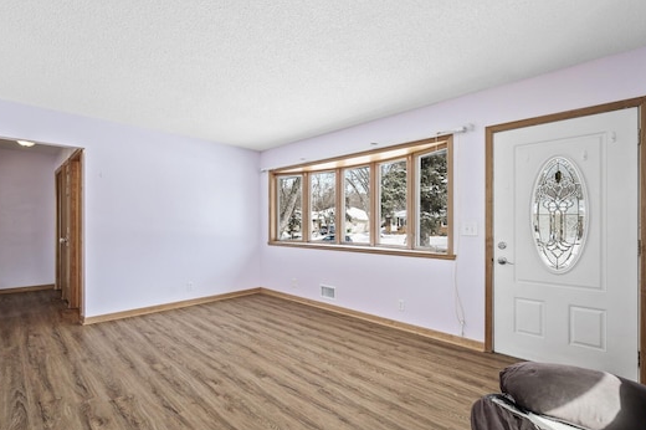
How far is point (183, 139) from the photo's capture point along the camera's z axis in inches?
196

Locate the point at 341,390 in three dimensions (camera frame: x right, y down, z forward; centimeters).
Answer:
(12, 128, 251)

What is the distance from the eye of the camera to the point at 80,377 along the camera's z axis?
8.49 ft

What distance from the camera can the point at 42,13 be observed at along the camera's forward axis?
79.8 inches

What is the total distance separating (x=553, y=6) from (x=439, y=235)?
2.29 metres

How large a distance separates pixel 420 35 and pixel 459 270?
2.21 metres

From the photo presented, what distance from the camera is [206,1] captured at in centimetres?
197

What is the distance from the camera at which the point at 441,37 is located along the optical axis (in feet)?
8.05

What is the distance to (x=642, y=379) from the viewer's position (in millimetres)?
2622

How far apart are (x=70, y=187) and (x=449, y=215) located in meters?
4.78

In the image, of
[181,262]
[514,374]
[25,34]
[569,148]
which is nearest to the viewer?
[514,374]

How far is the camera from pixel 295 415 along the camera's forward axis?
217 centimetres

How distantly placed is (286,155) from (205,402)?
13.0 feet

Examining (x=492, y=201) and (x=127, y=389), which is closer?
(x=127, y=389)

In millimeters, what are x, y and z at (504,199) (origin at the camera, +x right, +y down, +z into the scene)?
(1634, -134, 3292)

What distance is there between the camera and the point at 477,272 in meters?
3.45

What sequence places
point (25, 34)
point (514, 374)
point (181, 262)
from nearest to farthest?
point (514, 374)
point (25, 34)
point (181, 262)

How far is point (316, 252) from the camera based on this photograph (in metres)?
5.07

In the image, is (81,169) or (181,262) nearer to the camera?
(81,169)

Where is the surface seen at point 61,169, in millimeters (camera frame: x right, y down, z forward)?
(-4343, -746, 5504)

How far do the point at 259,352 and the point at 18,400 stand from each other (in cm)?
178

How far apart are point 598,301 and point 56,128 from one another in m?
5.51

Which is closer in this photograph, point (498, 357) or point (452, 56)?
point (452, 56)
